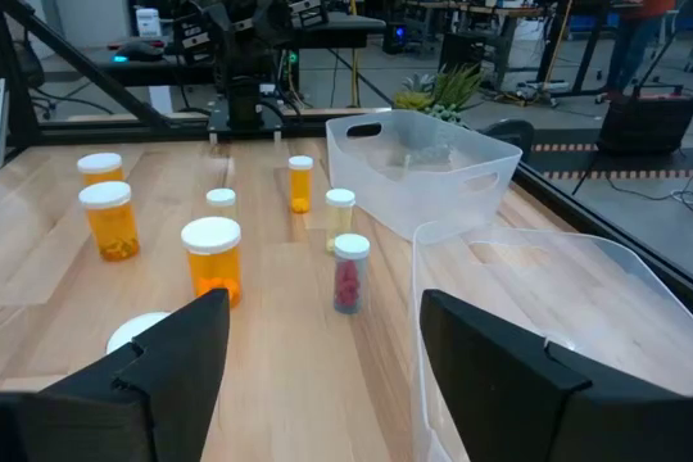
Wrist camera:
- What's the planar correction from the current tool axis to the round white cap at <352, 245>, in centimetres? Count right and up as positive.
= [3.4, -6.2]
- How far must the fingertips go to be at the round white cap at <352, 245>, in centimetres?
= 20.3
